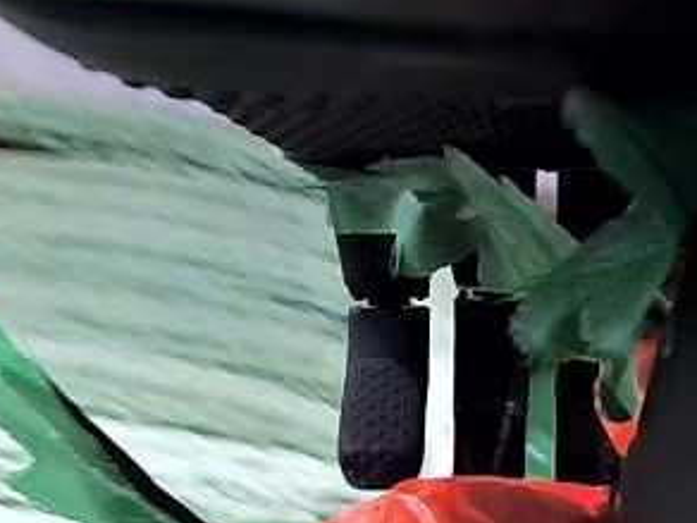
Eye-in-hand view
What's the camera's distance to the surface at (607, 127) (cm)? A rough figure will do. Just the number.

6

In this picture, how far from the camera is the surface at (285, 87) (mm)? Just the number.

65

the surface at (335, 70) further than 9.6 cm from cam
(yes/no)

no

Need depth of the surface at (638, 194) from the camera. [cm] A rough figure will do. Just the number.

6

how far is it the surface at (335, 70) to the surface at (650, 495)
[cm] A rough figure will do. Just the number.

5

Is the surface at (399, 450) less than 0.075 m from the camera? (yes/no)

no

